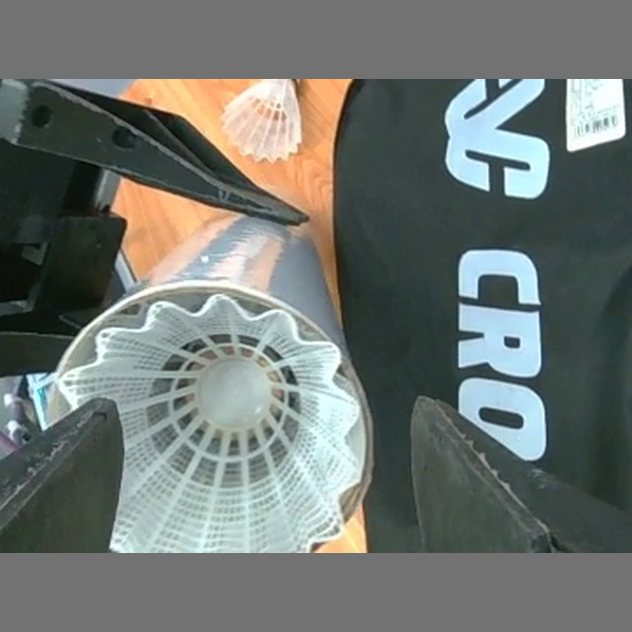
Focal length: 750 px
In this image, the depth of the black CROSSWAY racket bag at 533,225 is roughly 46.1 centimeters.
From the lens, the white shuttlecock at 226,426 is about 16.9 centimeters away.
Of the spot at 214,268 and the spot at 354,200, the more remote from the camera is the spot at 354,200.
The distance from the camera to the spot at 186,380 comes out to 16.4 centimeters.
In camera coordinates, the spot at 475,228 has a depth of 48.1 centimeters.
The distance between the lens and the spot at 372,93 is 55.6 centimeters.
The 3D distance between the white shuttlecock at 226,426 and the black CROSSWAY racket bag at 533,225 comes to 33.8 centimeters.
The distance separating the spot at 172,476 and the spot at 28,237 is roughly 15.0 centimeters.
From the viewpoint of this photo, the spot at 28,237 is 27.5 centimeters away.
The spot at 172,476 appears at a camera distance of 16.4 centimeters.
